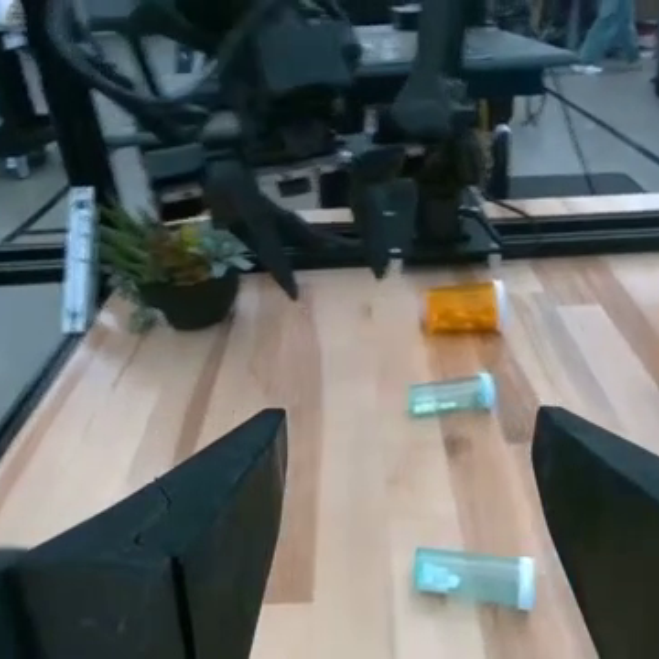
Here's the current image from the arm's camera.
How wide is the white-capped orange bottle located at (465, 308), so I know how far to open the claw? -> approx. 1.7 in
How long is the white-capped orange bottle located at (465, 308), as best you can tell? -> approx. 2.8 in
how far away is the white-capped orange bottle located at (465, 308) from the camera in this shot -> approx. 20.7 in
